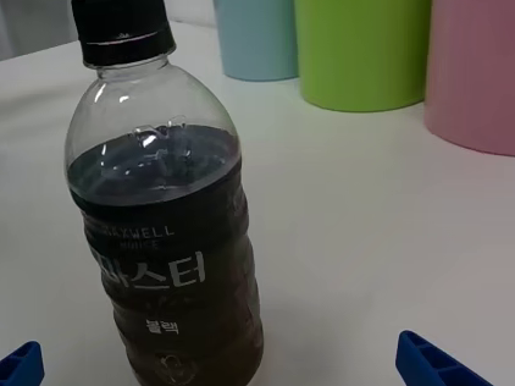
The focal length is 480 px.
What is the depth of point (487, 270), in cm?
28.1
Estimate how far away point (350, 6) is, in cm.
44.9
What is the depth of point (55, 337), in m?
0.283
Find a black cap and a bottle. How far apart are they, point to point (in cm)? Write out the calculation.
Black cap: at (125, 22), depth ≈ 15.0 cm
Bottle: at (155, 177), depth ≈ 16.2 cm
Offset in the image plane ≈ 4.8 cm
Depth offset = 16.2 − 15.0 = 1.2 cm
Distance = √(offset in the image plane² + depth offset²) = √(4.8² + 1.2²) = 4.9 cm
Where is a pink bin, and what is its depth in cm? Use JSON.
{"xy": [471, 73], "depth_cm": 37.8}
